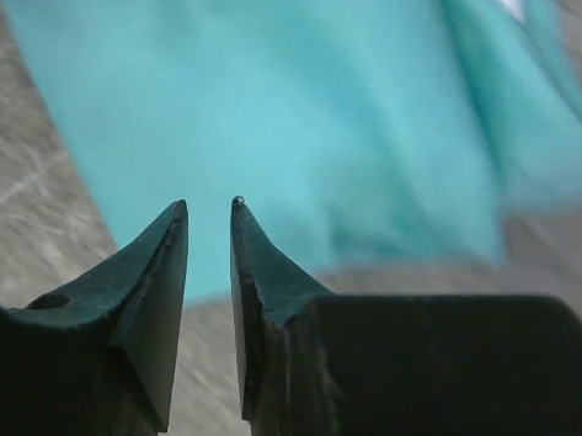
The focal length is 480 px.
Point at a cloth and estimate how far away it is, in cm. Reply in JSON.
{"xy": [318, 40], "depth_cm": 17.7}
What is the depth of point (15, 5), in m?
0.234
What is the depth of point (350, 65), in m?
0.172
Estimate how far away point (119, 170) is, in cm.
22.4
